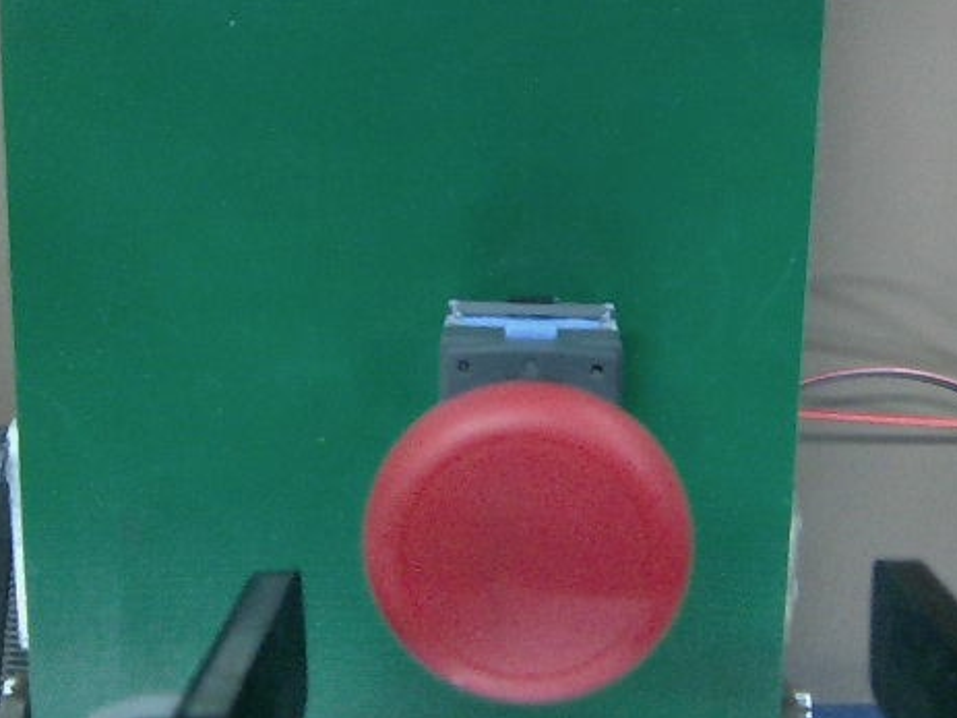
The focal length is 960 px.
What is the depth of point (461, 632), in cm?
13.9
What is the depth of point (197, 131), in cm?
17.5
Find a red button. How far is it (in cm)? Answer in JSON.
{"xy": [532, 536], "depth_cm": 13.7}
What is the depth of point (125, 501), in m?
0.184
